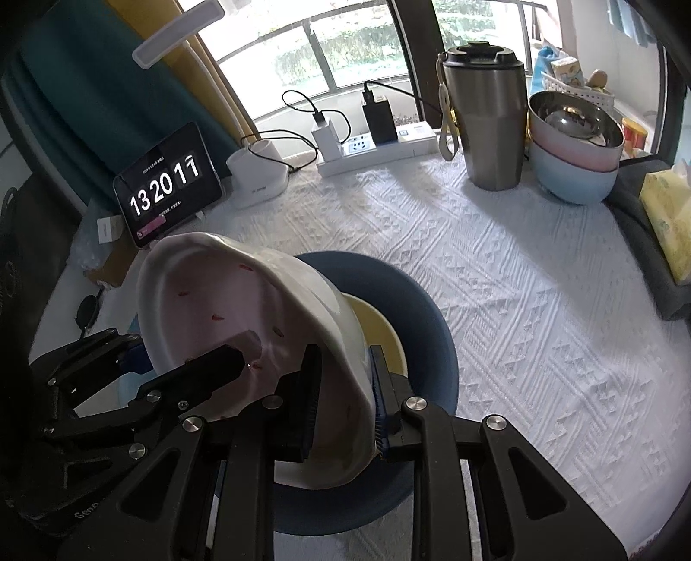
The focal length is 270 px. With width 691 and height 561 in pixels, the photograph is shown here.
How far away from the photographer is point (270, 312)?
0.130 metres

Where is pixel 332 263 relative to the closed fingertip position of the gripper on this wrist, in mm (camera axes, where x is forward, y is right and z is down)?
(37, -7, -48)

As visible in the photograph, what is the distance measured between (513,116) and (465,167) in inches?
4.73

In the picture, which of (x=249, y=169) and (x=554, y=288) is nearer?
(x=554, y=288)

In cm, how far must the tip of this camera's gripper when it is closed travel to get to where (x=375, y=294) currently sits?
3.9

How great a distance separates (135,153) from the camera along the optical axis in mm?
383

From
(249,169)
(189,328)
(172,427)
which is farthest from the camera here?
(249,169)

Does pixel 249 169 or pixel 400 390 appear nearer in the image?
pixel 400 390

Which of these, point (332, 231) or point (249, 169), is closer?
point (332, 231)

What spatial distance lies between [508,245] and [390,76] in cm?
179.9

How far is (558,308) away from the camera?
16.3 cm

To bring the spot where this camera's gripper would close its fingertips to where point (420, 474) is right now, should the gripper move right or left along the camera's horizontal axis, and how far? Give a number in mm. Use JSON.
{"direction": "right", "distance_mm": 19}

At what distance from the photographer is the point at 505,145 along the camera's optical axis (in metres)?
0.205

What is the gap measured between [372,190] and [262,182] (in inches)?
7.56

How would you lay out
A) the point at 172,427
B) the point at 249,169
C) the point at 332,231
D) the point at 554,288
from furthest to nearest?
the point at 249,169, the point at 332,231, the point at 554,288, the point at 172,427

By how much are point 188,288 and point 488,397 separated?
7.63 inches

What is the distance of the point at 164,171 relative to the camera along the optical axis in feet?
1.287

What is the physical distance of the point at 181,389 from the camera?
0.091 m

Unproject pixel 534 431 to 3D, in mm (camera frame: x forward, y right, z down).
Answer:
(123, 131, 101)

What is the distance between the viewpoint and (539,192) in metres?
0.232

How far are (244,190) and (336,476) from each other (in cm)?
43.4

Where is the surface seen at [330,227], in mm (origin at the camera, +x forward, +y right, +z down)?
(306, -14, -64)

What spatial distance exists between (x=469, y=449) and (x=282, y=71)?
2.052m

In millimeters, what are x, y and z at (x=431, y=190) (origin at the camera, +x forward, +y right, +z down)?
(288, 106, -107)

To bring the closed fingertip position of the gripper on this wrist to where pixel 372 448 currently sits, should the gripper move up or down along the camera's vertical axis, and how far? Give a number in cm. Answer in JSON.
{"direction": "down", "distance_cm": 2.5}

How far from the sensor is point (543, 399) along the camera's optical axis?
0.435 ft

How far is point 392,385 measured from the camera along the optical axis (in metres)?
0.087
